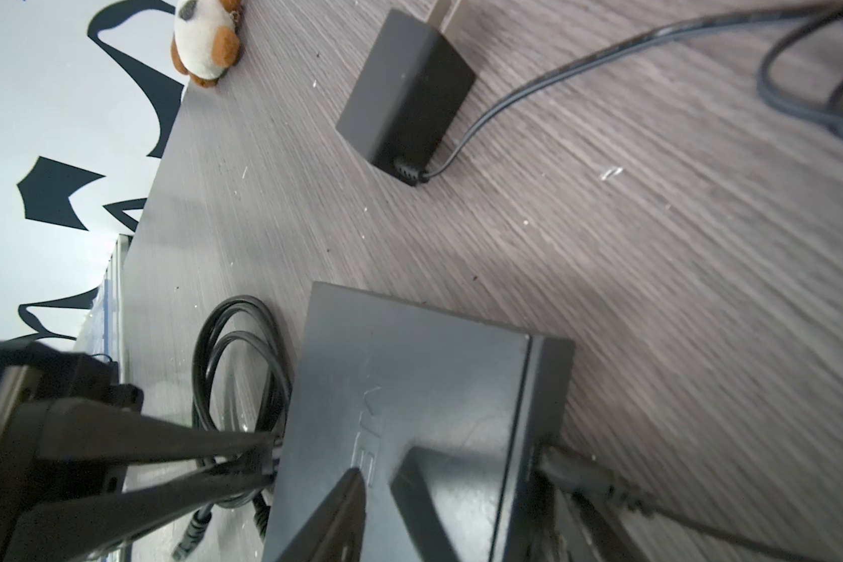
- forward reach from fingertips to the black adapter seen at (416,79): 0.078 m
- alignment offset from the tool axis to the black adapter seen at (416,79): Left by 0.013 m and up by 0.097 m
